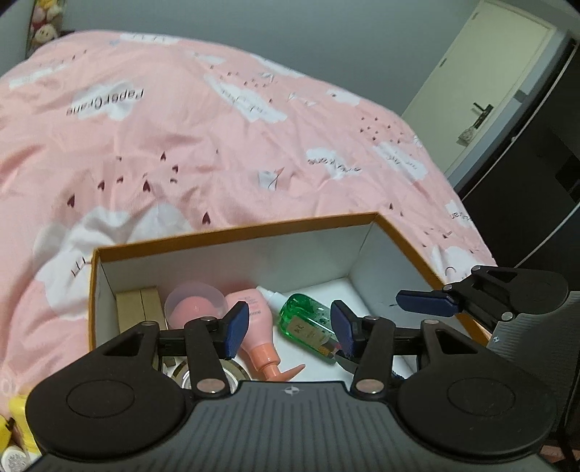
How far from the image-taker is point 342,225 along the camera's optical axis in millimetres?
291

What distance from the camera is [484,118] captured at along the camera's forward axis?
153.5 centimetres

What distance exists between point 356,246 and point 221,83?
56.8 centimetres

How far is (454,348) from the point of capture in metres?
0.08

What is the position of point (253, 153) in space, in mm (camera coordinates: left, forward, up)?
(69, 483, 166)

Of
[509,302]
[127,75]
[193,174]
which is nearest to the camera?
[509,302]

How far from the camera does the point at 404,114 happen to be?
90.24 inches

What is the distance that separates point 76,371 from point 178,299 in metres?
0.19

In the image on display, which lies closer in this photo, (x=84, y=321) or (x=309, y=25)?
(x=84, y=321)

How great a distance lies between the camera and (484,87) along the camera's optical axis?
1.47 meters

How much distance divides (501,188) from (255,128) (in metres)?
1.93

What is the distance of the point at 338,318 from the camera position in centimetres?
12.9

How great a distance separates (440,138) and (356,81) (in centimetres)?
86.5

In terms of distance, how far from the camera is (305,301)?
277 mm

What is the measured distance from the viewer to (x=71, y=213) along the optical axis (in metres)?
0.23

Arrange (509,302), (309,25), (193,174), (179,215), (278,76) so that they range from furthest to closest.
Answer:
1. (309,25)
2. (278,76)
3. (193,174)
4. (179,215)
5. (509,302)

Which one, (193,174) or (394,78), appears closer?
(193,174)

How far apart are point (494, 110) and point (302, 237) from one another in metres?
2.17

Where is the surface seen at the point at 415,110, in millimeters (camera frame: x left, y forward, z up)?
(-1178, 2154, 1245)

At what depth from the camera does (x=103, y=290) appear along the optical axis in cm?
18.1

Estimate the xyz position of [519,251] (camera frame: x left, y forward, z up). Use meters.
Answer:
(-1.616, 1.412, -0.060)

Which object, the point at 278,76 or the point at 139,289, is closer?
the point at 139,289

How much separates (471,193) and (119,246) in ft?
7.46
